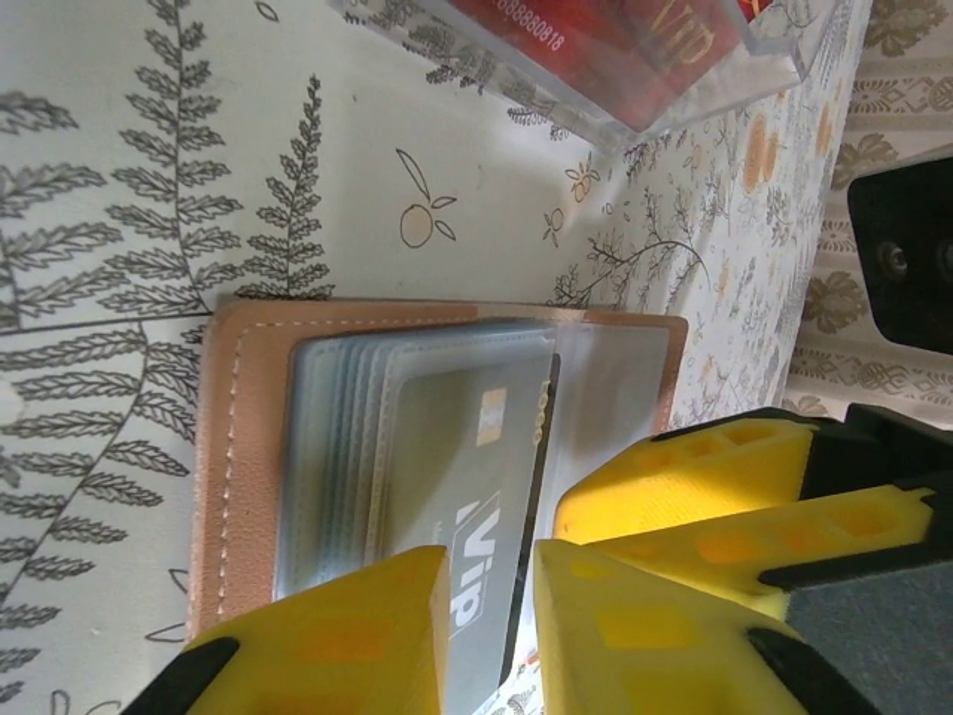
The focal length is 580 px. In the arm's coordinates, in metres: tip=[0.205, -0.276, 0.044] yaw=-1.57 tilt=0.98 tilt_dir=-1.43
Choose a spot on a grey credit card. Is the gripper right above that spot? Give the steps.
Grey credit card: pixel (469, 492)
Spot straight below the gripper: (415, 536)
Gap right in the picture ≈ 0.016 m
Gap up in the picture ≈ 0.001 m
Picture right, in the arm's axes = (cos(yaw), sin(yaw)) = (cos(-1.57), sin(-1.57)) = (0.001, -1.000)
Picture up, in the arm's axes = (-sin(yaw), cos(yaw)) = (1.000, 0.001)
Move = gap right × picture right + gap up × picture up = 0.016 × (0.001, -1.000) + 0.001 × (1.000, 0.001) = (0.001, -0.016) m
New position = tip + move = (0.205, -0.276) + (0.001, -0.016) = (0.206, -0.292) m
Distance to move = √(0.001² + (-0.016)²) = 0.016 m
Lined up (within 0.02 m)? 0.016 < 0.02, so yes
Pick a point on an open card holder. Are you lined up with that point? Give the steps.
Open card holder: pixel (238, 447)
Spot straight below the gripper: (415, 536)
Gap right in the picture ≈ -0.024 m
Gap up in the picture ≈ 0.027 m
Picture right, in the arm's axes = (cos(yaw), sin(yaw)) = (cos(-1.57), sin(-1.57)) = (0.001, -1.000)
Picture up, in the arm's axes = (-sin(yaw), cos(yaw)) = (1.000, 0.001)
Move = gap right × picture right + gap up × picture up = -0.024 × (0.001, -1.000) + 0.027 × (1.000, 0.001) = (0.027, 0.024) m
New position = tip + move = (0.205, -0.276) + (0.027, 0.024) = (0.232, -0.252) m
Distance to move = √(0.027² + 0.024²) = 0.036 m
Lined up (within 0.02 m)? 0.036 ≥ 0.02, so no
